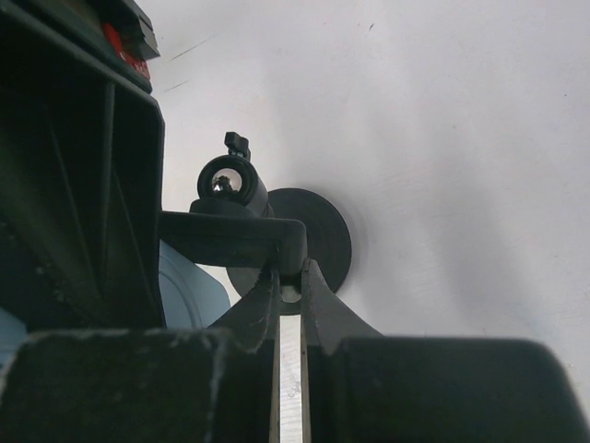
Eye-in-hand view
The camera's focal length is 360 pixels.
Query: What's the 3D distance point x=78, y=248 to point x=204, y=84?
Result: Best guess: 38.4 cm.
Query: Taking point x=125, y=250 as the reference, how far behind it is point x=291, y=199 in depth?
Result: Depth difference is 22.8 cm.
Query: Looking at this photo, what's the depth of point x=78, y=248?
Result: That's 7.5 cm.
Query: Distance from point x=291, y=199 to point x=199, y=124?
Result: Around 16.4 cm.
